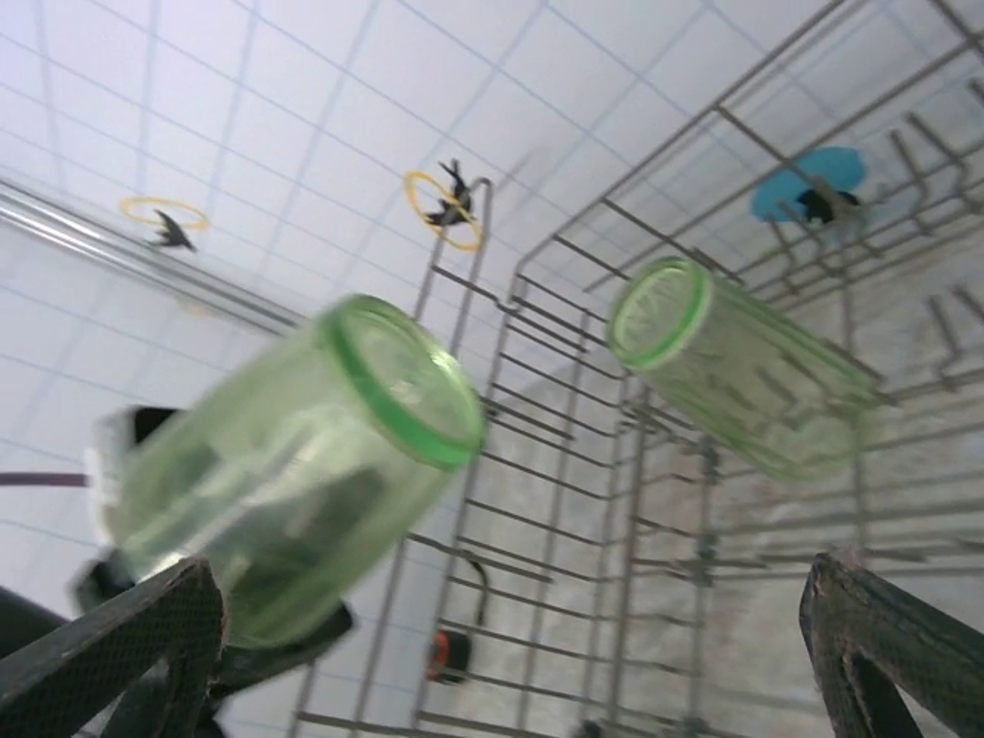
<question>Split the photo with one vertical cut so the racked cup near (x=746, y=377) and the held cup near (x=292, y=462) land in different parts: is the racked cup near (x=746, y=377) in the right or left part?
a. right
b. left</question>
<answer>a</answer>
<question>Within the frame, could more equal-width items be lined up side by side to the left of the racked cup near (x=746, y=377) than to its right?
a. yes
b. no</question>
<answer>a</answer>
